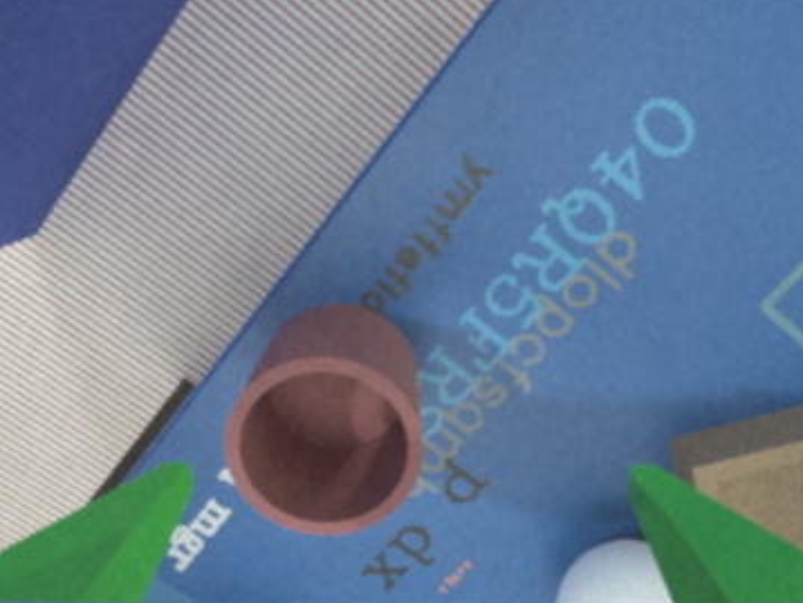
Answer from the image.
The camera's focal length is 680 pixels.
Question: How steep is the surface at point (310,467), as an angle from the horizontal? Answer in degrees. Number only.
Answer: 89

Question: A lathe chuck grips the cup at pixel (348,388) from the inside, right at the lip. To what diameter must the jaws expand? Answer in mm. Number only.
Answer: 50

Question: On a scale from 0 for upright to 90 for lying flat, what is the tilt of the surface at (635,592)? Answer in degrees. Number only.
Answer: 28

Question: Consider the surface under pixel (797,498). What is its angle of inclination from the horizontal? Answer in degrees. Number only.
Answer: 0

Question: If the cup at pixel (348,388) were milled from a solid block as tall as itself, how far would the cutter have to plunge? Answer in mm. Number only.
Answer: 46

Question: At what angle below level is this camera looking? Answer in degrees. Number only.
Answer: 73

